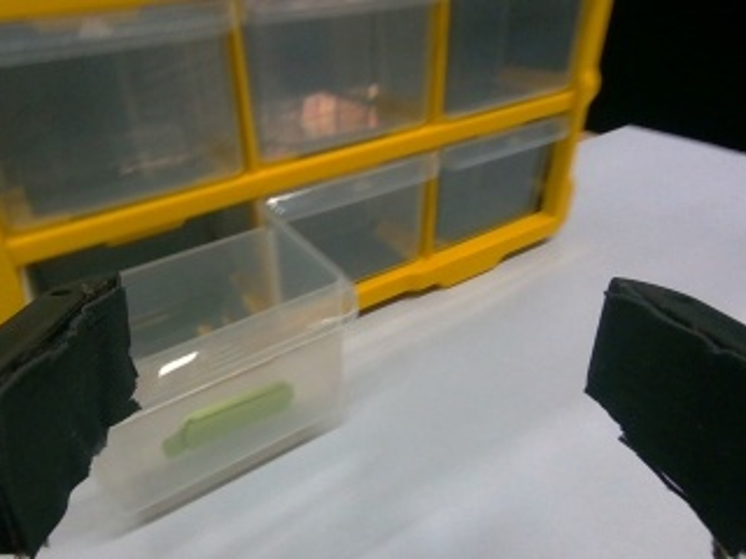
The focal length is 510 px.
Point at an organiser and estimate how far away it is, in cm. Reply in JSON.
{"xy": [217, 336], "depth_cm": 18.4}
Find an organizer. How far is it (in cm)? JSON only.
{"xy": [96, 119], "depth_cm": 21.9}
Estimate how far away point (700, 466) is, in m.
0.073
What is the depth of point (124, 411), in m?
0.094
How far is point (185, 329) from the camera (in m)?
0.266
